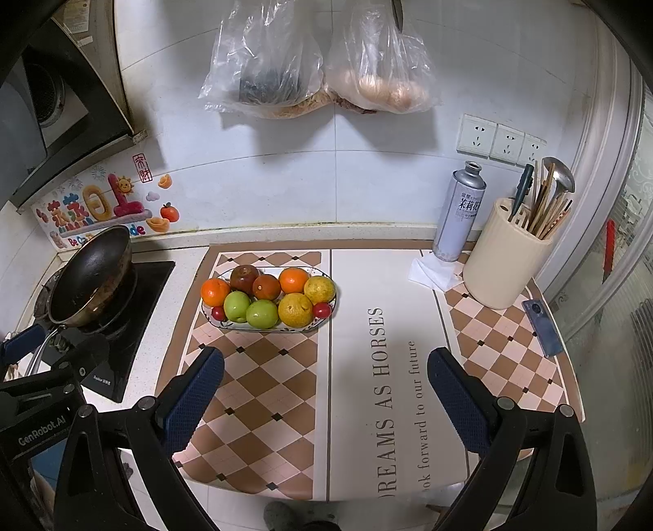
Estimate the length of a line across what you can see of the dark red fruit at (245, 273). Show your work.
True size: about 5.6 cm
Opposite edges: (238, 290), (249, 264)
Size in pixels = sqrt((249 - 238)^2 + (290 - 264)^2) = 28 px
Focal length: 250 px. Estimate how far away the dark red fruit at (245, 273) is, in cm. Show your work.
Distance = focal length * true size / size in pixels = 250 * 5.6 / 28 = 50.0 cm
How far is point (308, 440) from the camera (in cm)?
33.5
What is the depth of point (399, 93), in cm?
29.2
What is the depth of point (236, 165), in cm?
49.4
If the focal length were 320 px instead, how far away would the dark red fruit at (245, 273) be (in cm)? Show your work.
Distance = focal length * true size / size in pixels = 320 * 5.6 / 28 = 64.0 cm
